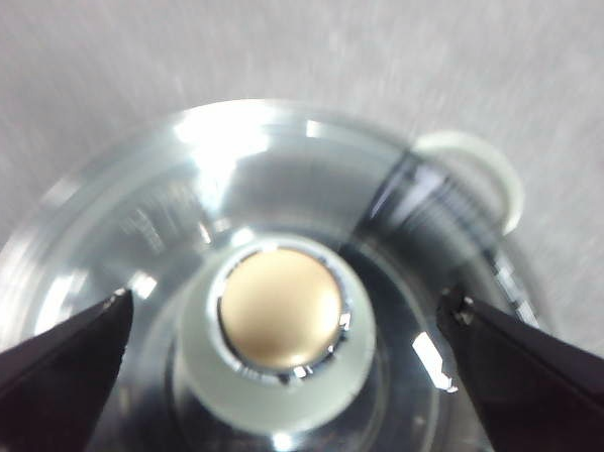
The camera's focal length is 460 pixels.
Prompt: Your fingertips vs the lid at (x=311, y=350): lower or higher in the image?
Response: Higher

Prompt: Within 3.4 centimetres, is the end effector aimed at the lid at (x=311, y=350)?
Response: Yes

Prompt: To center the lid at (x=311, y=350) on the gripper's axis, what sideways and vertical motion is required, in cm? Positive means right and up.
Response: (0.8, -2.1)

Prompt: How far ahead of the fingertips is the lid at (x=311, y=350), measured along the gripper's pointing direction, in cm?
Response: 0.6

